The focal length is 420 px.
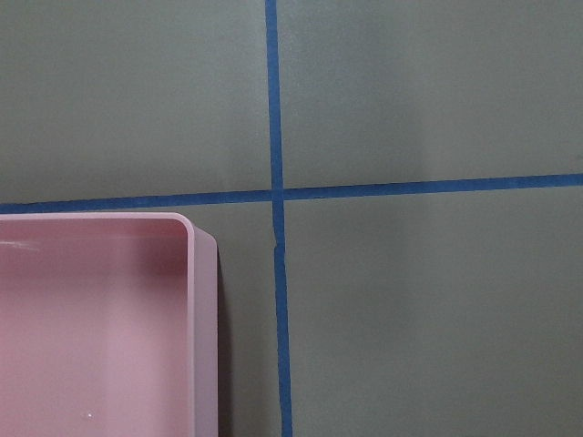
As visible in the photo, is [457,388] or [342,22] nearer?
[457,388]

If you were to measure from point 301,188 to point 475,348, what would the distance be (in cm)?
20.4

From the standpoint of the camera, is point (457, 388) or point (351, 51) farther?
point (351, 51)

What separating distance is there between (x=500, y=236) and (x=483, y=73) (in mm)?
146

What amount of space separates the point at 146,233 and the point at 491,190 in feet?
1.00

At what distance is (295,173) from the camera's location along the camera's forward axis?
37.8 cm

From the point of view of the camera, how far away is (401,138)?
1.233ft

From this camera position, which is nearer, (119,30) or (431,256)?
(431,256)

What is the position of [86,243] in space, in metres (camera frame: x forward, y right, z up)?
(0.378, -0.185, -0.024)

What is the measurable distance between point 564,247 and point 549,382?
0.382ft

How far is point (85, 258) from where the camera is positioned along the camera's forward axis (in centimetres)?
37.9

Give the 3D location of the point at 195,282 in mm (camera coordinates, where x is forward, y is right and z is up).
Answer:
(275, -63, -43)

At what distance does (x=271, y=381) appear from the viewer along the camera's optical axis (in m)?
0.37

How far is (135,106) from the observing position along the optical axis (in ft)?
1.27

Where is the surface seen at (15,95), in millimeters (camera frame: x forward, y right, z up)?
(394, -260, 115)

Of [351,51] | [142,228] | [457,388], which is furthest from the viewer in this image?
[351,51]

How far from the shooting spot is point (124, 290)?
37.5cm

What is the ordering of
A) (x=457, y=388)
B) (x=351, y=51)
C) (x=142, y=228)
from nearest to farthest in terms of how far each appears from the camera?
(x=142, y=228), (x=457, y=388), (x=351, y=51)

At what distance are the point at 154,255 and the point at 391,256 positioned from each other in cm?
21.0

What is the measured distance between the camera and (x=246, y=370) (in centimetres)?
36.7

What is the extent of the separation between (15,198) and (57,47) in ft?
0.48

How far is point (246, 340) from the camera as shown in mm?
369

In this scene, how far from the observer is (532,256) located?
0.36 meters
